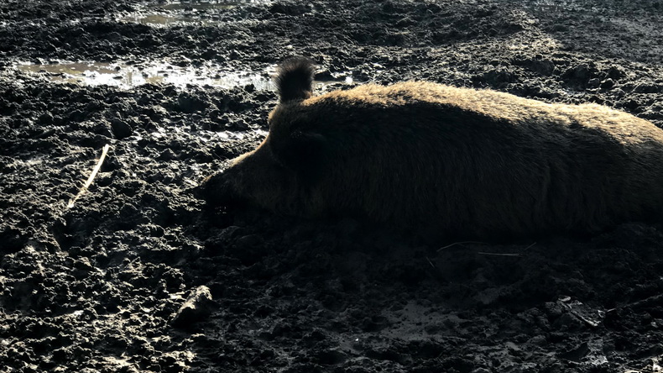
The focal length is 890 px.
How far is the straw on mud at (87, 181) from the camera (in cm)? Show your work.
Opposite edges: (110, 144), (68, 209)
Real size ≈ 45.5 cm
Apparent size = √((110 - 68)² + (209 - 144)²) = 77 px
Depth = focal length × real size / apparent size = 890 × 45.5 / 77 = 525.9 cm
